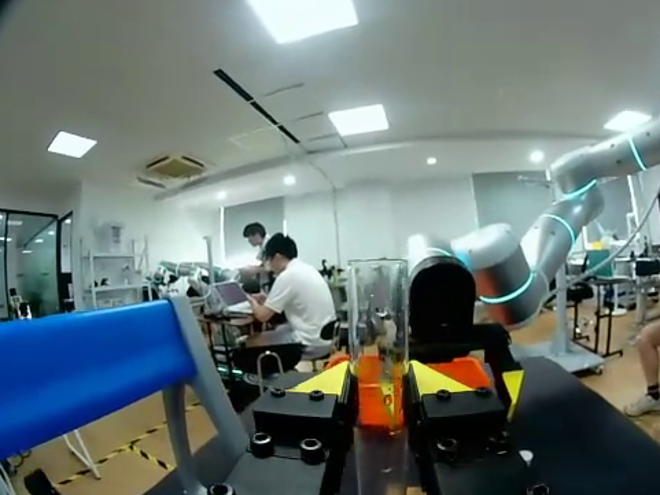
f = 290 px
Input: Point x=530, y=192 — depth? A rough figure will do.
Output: about 4.57 m
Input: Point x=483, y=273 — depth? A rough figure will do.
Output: about 0.39 m
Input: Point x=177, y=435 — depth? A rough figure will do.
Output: about 0.24 m
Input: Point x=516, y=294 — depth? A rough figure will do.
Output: about 0.38 m
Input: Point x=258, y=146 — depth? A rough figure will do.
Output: about 3.57 m
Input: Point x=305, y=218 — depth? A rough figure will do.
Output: about 5.74 m
